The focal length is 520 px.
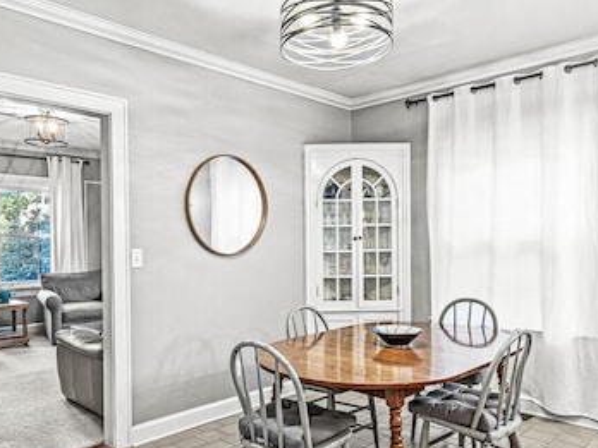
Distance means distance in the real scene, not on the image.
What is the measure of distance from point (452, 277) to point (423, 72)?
1624 mm

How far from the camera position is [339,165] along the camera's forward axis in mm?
4537

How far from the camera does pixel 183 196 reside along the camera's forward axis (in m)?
3.60

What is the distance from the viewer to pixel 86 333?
3.97 m

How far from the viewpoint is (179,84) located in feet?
11.9

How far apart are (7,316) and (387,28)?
6.44 meters

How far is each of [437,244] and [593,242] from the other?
1.13 m

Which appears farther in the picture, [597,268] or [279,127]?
[279,127]

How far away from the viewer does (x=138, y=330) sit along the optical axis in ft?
10.8

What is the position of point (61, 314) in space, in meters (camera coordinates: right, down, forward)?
(-3.00, 1.15, 6.40)

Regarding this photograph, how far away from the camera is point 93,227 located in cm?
792

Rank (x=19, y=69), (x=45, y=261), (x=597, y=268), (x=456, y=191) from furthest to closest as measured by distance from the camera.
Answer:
(x=45, y=261) > (x=456, y=191) > (x=597, y=268) > (x=19, y=69)

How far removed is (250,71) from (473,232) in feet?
6.93

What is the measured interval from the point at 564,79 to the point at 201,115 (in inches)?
97.3

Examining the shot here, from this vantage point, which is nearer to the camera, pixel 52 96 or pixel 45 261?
pixel 52 96

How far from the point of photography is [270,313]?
165 inches

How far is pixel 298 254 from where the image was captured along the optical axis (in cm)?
446

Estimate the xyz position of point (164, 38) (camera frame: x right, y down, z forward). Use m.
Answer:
(-0.88, -1.19, 3.43)

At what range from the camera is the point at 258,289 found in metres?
4.11

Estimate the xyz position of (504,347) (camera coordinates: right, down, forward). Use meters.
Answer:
(0.83, 0.51, 2.15)

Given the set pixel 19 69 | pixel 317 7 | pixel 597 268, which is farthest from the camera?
pixel 597 268

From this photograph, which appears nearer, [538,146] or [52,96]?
[52,96]

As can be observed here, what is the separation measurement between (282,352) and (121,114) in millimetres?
1806
